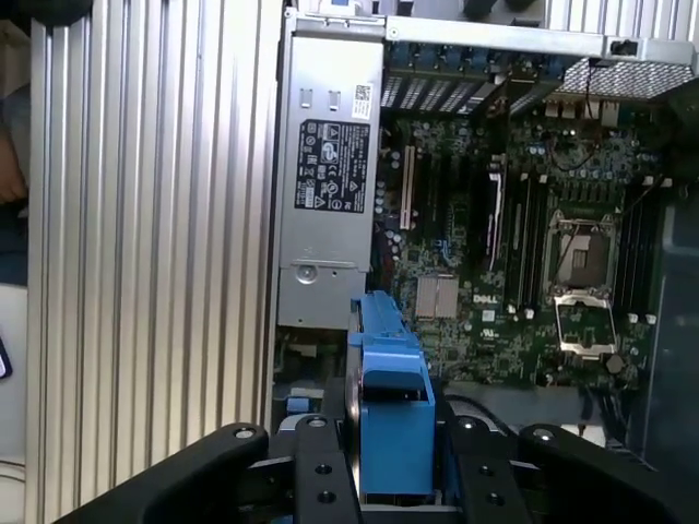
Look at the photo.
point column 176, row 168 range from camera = 47.2 centimetres.
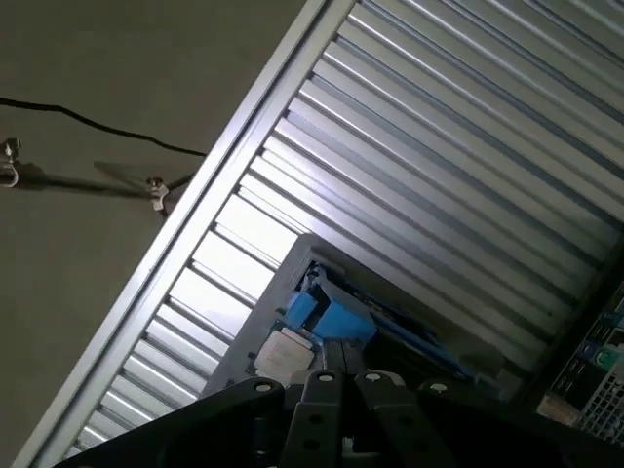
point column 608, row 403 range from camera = 27.6 centimetres.
